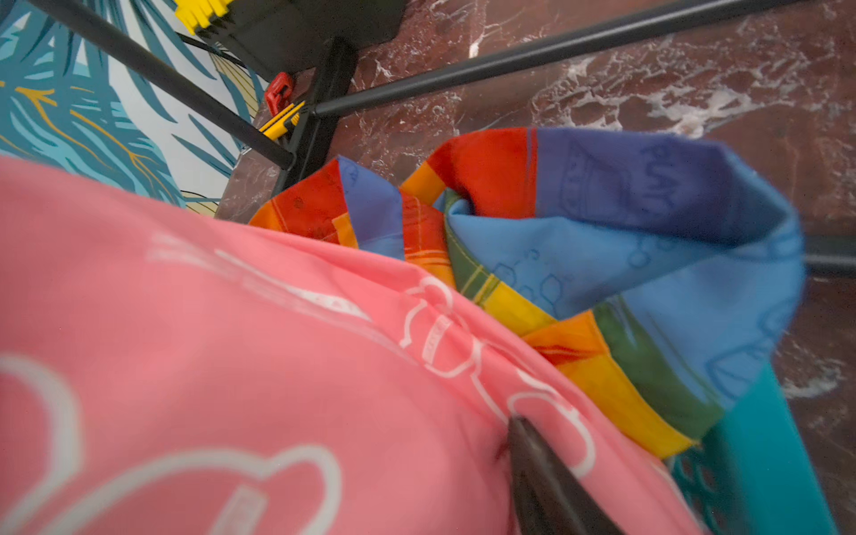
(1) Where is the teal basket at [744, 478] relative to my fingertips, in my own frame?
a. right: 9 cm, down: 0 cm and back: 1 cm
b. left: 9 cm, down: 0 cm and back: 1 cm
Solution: a
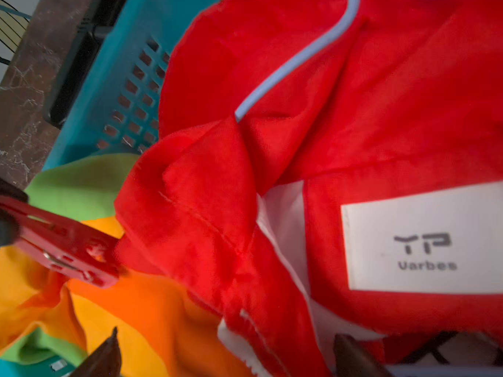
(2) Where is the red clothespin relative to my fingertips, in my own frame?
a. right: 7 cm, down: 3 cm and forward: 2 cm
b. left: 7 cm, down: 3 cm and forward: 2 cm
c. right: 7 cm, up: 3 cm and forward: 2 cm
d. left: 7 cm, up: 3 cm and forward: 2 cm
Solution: d
